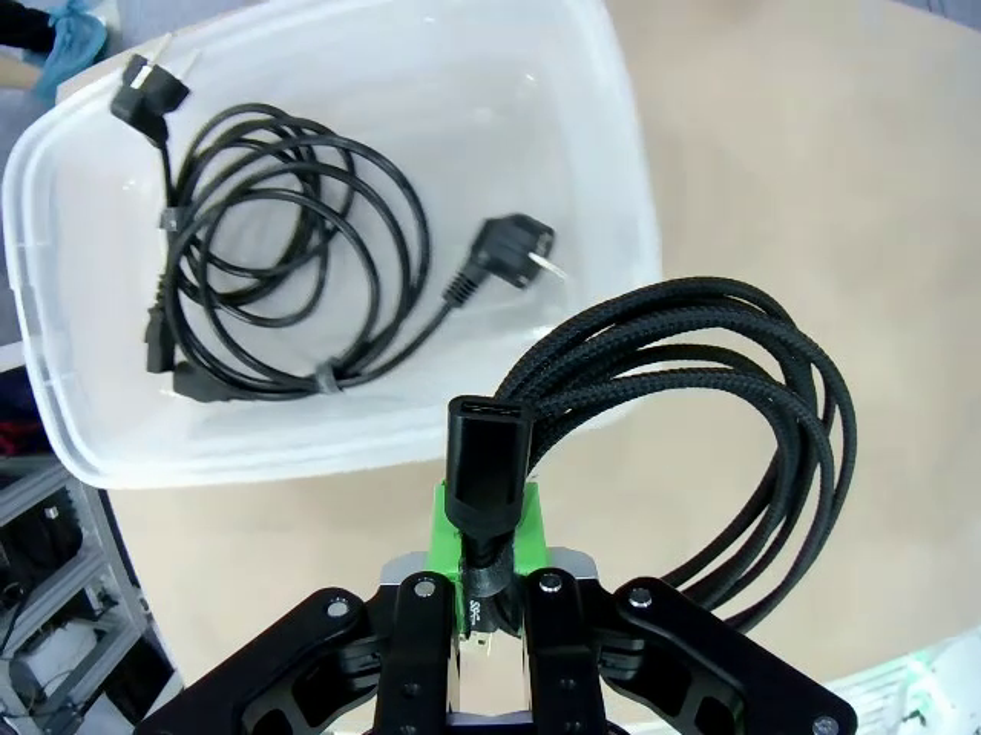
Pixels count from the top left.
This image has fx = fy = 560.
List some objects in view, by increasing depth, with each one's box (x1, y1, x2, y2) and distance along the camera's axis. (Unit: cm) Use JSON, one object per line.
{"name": "white plastic bin", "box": [3, 0, 661, 488], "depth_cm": 30.1}
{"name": "black power cord", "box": [110, 55, 553, 401], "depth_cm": 30.1}

